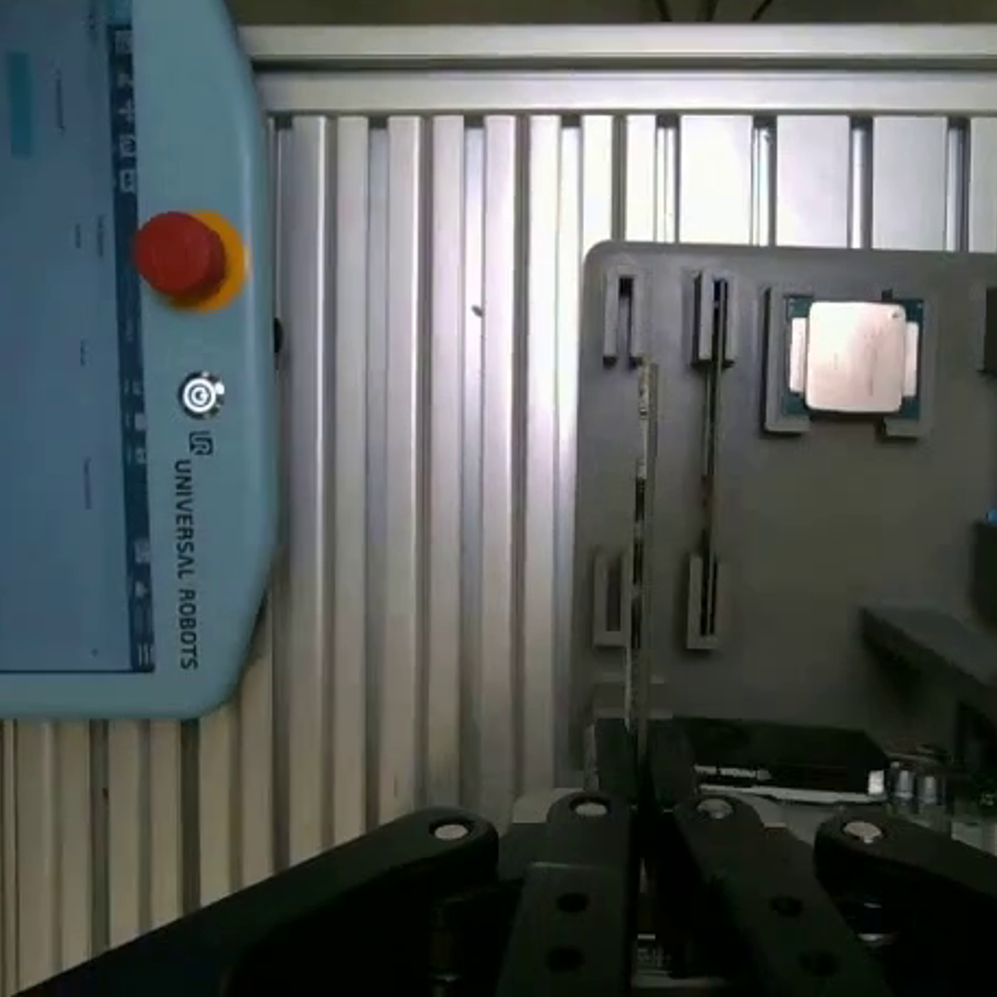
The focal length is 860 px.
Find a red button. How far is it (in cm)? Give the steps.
Pixel: (179, 255)
Endpoints: (152, 284), (207, 228)
Size in pixels = sqrt((207 - 152)^2 + (284 - 228)^2) = 78 px
Physical size ≈ 2.7 cm
Distance = focal length * physical size / size in pixels = 860 * 2.7 / 78 = 29.8 cm
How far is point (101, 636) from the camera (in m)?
0.331
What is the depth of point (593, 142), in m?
0.352
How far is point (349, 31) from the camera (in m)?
0.352
